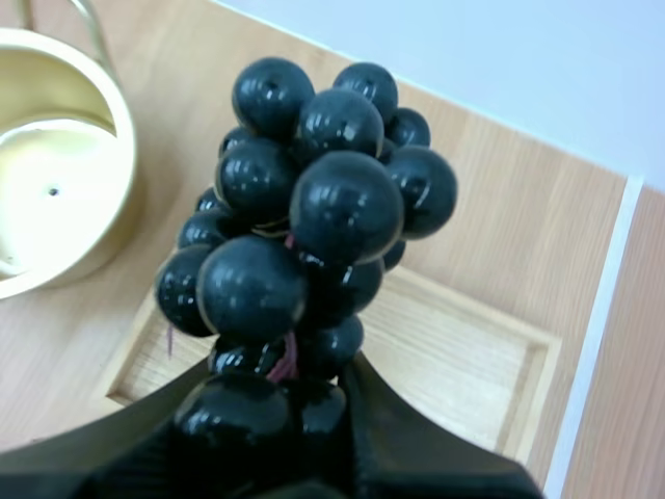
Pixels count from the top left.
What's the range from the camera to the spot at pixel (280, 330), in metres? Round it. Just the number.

0.08

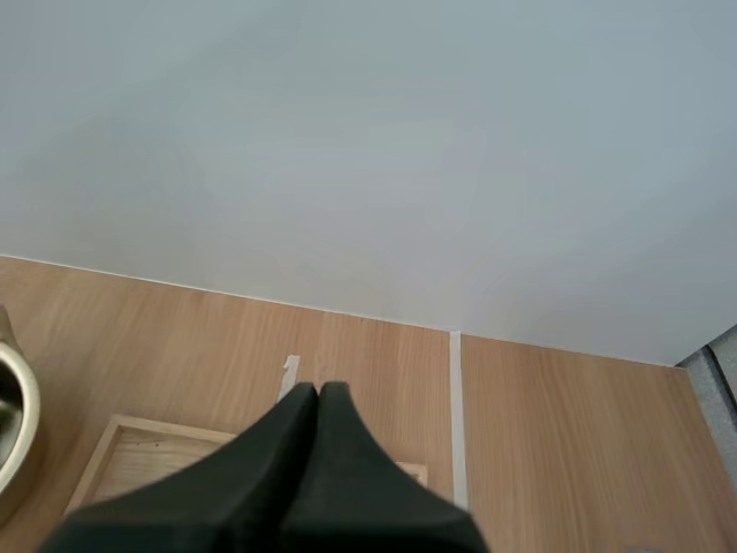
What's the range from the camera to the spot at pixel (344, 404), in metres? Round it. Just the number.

0.10

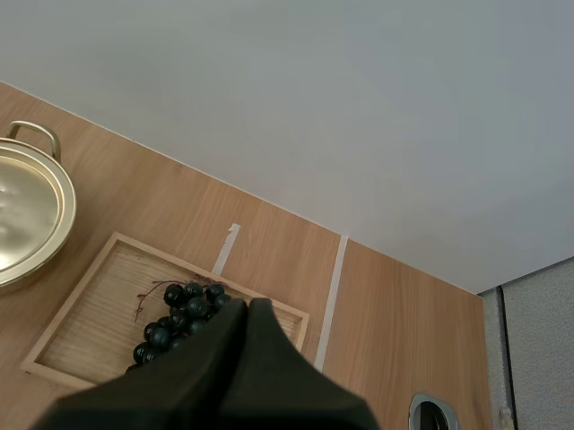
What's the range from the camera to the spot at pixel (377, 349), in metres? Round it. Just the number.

0.48

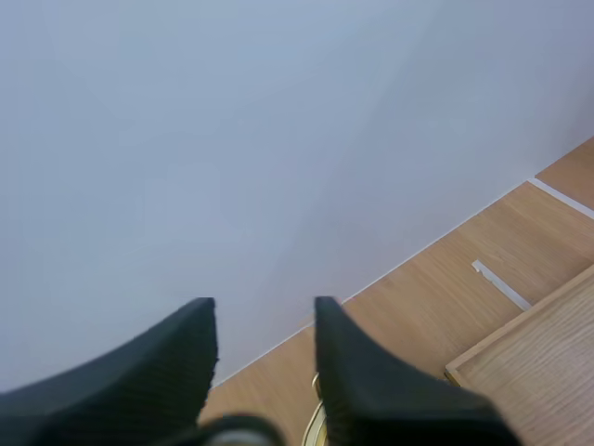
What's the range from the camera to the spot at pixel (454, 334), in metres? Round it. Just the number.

0.44

